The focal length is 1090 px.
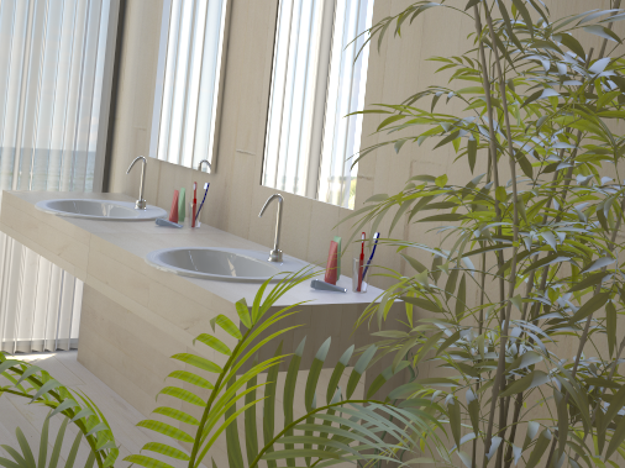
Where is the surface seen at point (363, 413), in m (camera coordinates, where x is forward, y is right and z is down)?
(1.81, 0.08, 0.29)

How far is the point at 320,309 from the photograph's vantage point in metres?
2.99

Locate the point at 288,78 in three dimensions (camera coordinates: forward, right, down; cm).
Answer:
(381, -9, -54)

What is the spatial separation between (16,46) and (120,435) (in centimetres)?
183

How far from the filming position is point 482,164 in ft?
9.37

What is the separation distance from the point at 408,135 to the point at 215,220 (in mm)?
1329

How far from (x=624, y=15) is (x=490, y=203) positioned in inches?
17.1

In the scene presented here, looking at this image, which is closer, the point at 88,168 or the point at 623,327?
the point at 623,327

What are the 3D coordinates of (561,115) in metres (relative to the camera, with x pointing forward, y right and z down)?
(1.75, 0.41, -0.19)

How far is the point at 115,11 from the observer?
5106mm

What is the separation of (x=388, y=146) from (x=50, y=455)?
1688 millimetres

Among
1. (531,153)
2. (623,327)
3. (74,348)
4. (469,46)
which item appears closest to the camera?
(531,153)

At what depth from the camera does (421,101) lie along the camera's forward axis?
3.10 metres

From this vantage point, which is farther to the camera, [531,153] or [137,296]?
[137,296]

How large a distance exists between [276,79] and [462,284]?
78.3 inches

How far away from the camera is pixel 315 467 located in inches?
68.1

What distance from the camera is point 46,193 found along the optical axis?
16.2ft

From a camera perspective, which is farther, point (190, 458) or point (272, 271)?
point (272, 271)

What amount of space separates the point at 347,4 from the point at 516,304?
196 cm

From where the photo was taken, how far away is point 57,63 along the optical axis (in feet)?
16.4

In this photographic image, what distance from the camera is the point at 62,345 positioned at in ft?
17.4

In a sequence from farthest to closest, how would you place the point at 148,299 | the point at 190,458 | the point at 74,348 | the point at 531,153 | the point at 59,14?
the point at 74,348
the point at 59,14
the point at 148,299
the point at 531,153
the point at 190,458

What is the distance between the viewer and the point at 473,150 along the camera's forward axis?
188 centimetres
